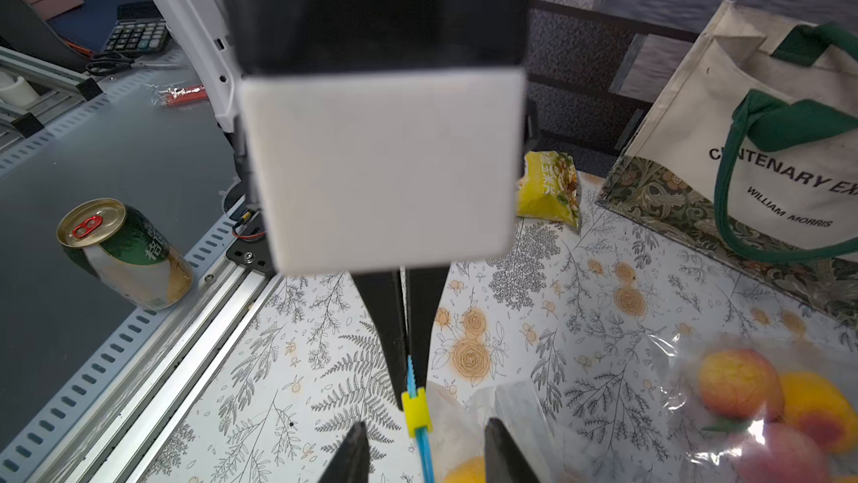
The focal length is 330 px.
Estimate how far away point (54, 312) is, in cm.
37.8
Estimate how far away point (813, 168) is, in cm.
31.5
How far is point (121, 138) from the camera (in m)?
0.542
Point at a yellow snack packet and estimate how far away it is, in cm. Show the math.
Pixel: (549, 187)
Endpoints: (548, 151), (548, 219)
Apparent span = 219 − 151 = 68 px
Actual span ≈ 10.0 cm
Depth = focal length × actual span / apparent span = 330 × 10.0 / 68 = 48.5 cm
